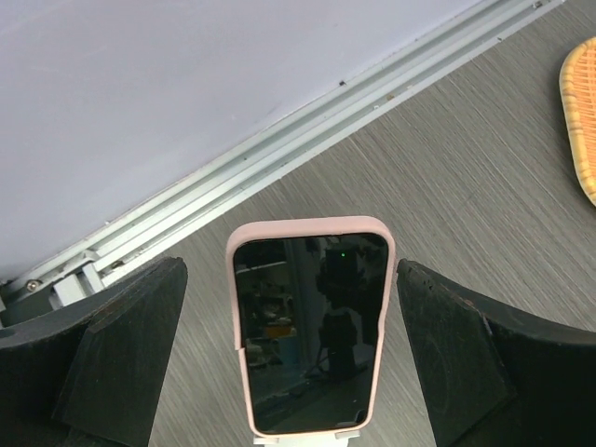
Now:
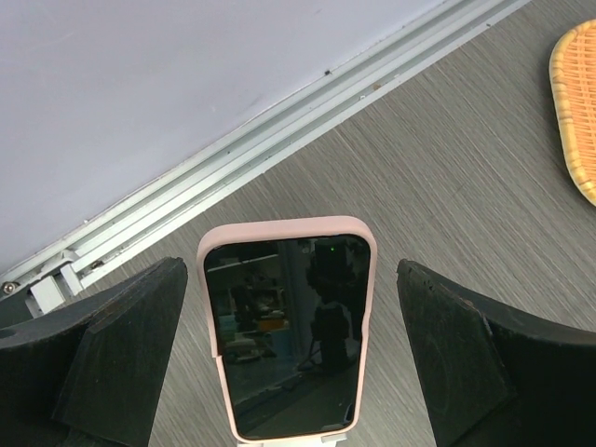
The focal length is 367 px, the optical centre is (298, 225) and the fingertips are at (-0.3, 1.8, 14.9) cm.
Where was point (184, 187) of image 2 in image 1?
[203, 191]
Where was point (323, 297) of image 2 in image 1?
[333, 302]
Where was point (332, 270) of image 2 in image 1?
[343, 276]
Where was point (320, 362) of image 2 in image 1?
[328, 369]
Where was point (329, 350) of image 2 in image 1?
[336, 357]
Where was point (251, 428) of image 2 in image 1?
[268, 424]
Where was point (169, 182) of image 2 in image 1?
[188, 187]
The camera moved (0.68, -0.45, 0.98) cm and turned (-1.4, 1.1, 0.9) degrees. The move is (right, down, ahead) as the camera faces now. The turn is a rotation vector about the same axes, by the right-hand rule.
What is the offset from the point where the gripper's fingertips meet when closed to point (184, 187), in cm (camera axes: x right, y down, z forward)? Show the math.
Same point in image 1: (203, 191)
Lens distortion: small, but there's too little parallax to triangulate reliably
Estimated depth ≈ 35.2 cm
Right of the camera = (x - centre x) · depth / focal length = (184 - 298) · 35.2 / 367 = -10.9 cm
Down from the camera = (y - centre y) · depth / focal length = (187 - 225) · 35.2 / 367 = -3.6 cm
Offset = (right, down, depth) - fingertips = (-10.9, -3.6, 35.2) - (-0.3, 1.8, 14.9) = (-10.6, -5.4, 20.3) cm
Would closing now pinch that exact spot? no
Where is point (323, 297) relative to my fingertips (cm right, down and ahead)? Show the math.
Same point in image 1: (333, 302)
Lens distortion: small
Without the rotation = (333, 302) rotated by (1.4, -1.1, -0.9) degrees = (327, 292)
Parallax in y = 292 - 297 = -5 px, too small to triangulate
Estimated depth ≈ 16.0 cm
Right of the camera = (x - centre x) · depth / focal length = (323 - 298) · 16.0 / 367 = 1.1 cm
Down from the camera = (y - centre y) · depth / focal length = (297 - 225) · 16.0 / 367 = 3.1 cm
Offset = (right, down, depth) - fingertips = (1.1, 3.1, 16.0) - (-0.3, 1.8, 14.9) = (1.4, 1.3, 1.1) cm
Would closing now pinch that exact spot? maybe
